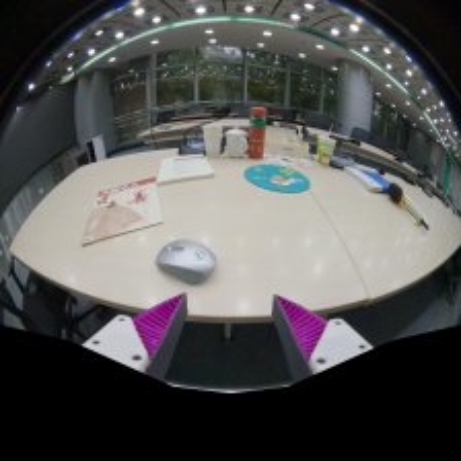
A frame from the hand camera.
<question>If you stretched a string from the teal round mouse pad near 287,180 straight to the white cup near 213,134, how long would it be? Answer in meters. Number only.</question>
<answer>0.342</answer>
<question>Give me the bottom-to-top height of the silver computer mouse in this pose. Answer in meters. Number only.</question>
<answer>0.034</answer>
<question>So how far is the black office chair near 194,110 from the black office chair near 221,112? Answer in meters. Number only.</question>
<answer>1.697</answer>
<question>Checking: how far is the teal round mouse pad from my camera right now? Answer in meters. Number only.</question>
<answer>0.545</answer>
